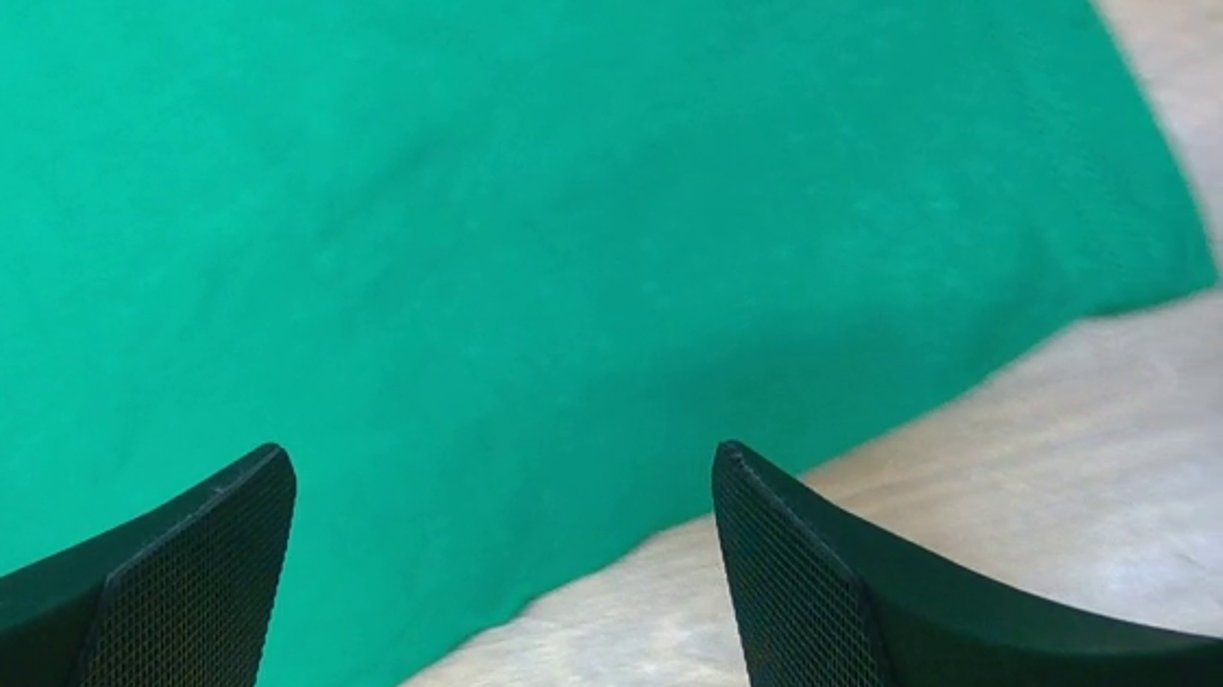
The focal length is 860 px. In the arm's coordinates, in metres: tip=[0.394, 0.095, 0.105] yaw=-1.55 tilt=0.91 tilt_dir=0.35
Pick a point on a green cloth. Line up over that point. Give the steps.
Green cloth: pixel (495, 168)
Going straight down, the gripper lands at: (638, 416)
Gap right in the picture ≈ -0.041 m
Gap up in the picture ≈ 0.069 m
Picture right, in the arm's axes = (cos(yaw), sin(yaw)) = (cos(-1.55), sin(-1.55)) = (0.021, -1.000)
Picture up, in the arm's axes = (-sin(yaw), cos(yaw)) = (1.000, 0.021)
Move = gap right × picture right + gap up × picture up = -0.041 × (0.021, -1.000) + 0.069 × (1.000, 0.021) = (0.068, 0.042) m
Target = tip + move = (0.394, 0.095) + (0.068, 0.042) = (0.462, 0.137) m
Distance to move = √(0.068² + 0.042²) = 0.080 m
Already lined up (within 0.02 m)? 0.080 ≥ 0.02, so no
